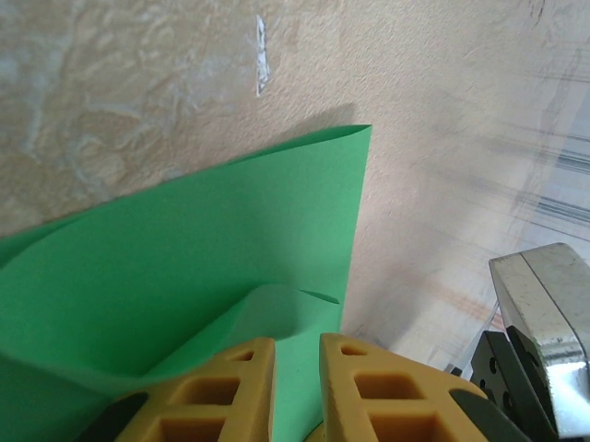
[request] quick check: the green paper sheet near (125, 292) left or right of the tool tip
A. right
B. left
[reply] B
